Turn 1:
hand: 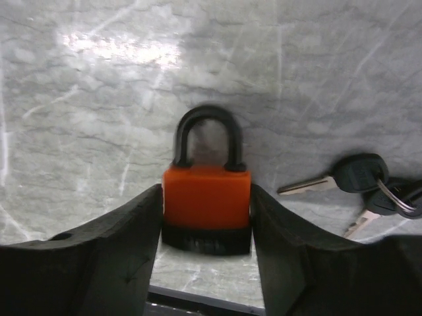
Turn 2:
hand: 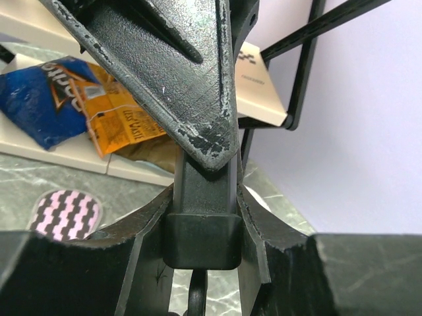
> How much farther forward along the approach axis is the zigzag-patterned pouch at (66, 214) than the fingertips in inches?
3.6 in
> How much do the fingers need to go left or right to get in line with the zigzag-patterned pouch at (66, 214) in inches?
Left 8.3 in
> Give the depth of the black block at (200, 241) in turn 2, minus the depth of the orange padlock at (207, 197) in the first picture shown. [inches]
-1.7 in
